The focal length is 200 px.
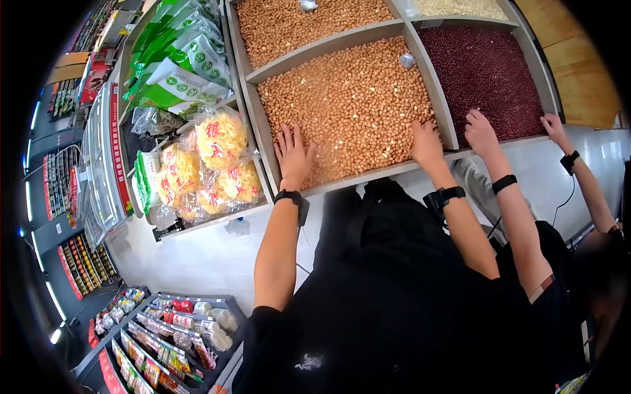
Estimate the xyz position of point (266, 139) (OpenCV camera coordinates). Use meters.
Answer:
(-0.181, -0.191, 0.534)

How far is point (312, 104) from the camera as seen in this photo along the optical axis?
53.5cm

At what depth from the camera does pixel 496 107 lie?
0.431 m

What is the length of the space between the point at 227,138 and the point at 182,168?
0.201 metres

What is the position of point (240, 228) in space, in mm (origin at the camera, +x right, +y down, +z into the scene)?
(-474, 114, 989)

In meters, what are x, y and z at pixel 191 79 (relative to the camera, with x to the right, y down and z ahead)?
(-0.344, -0.315, 0.338)

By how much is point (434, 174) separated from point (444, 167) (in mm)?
40

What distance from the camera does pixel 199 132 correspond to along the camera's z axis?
40.1 centimetres

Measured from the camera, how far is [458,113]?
0.472 metres

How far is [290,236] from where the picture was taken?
1.247ft

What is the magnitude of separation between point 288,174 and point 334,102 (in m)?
0.248

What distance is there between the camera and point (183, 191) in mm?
497

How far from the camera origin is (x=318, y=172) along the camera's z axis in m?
0.581

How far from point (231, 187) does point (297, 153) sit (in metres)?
0.221

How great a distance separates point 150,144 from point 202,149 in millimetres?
720

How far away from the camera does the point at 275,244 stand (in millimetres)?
341

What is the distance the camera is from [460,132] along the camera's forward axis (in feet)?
1.607
